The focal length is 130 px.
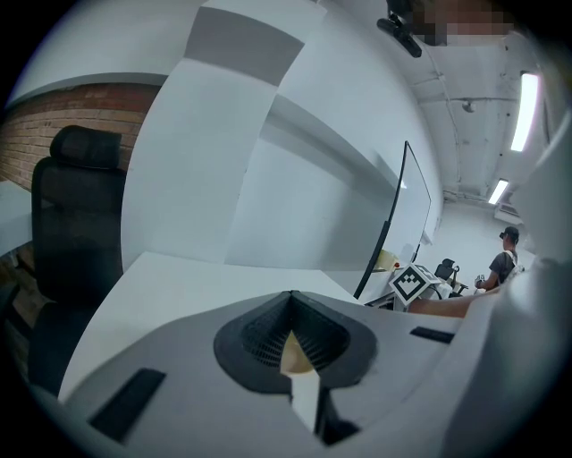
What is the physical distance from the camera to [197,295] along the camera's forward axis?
0.917ft

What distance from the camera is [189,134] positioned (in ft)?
1.049

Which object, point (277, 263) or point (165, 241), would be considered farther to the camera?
point (277, 263)

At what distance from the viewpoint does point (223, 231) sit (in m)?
0.445

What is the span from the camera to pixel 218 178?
1.302 ft

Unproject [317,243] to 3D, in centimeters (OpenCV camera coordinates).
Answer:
(20.2, 11.7, 89.2)

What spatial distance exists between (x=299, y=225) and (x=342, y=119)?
632 mm

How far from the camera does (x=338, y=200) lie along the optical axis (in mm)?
873

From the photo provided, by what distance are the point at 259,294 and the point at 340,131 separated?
793 mm

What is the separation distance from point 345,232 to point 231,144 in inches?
36.29

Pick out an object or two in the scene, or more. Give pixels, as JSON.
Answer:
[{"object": "black office chair", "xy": [76, 215]}]

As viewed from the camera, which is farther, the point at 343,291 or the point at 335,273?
the point at 335,273

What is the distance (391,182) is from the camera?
0.882m

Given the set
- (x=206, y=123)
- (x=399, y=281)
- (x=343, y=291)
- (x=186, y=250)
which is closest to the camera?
(x=399, y=281)

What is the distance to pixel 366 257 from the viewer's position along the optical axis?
1235 mm

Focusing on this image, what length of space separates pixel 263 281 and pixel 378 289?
1909mm

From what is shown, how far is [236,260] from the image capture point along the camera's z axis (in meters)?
0.682

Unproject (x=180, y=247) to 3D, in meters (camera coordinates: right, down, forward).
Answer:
(-0.370, 0.072, 0.389)
